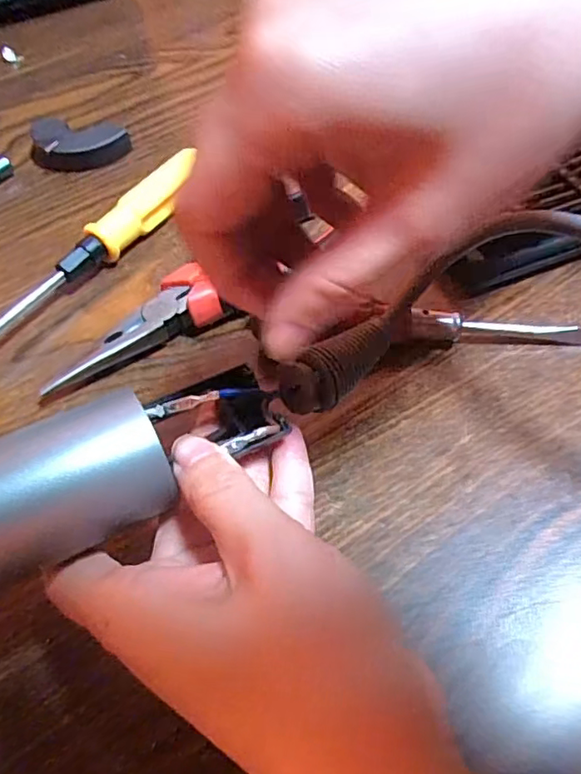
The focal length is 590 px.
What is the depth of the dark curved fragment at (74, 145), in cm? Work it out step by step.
Edges: (31, 145), (131, 145)
Physical size ≈ 5.8 cm
Size in the image = 131 - 31 = 100 px
Distance from the camera = focal length × physical size / size in the image = 590 × 5.8 / 100 = 34.2 cm
